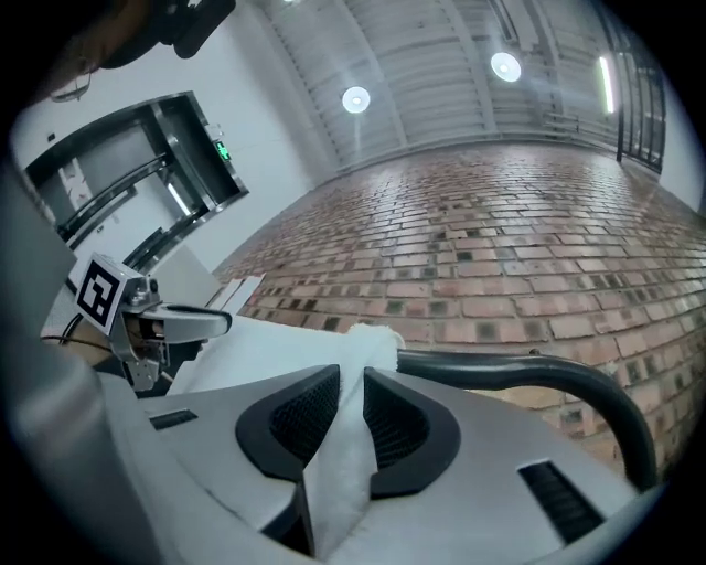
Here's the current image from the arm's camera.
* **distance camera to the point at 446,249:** 0.47 m.
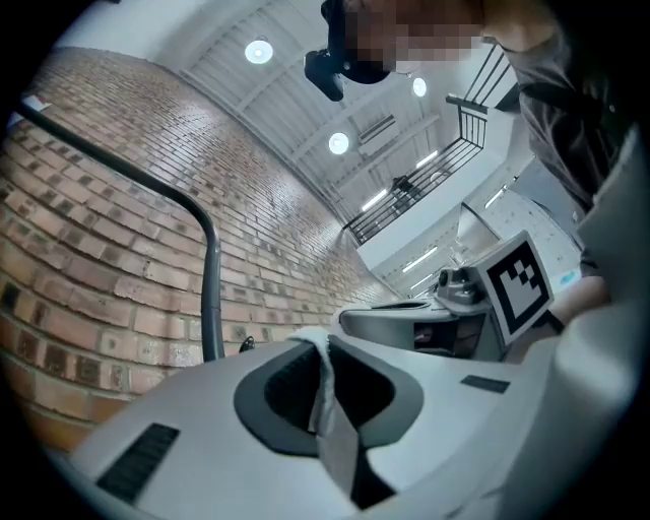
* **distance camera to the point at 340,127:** 3.64 m.
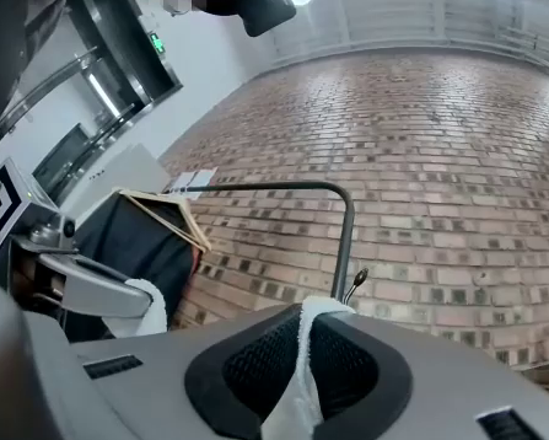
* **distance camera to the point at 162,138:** 2.23 m.
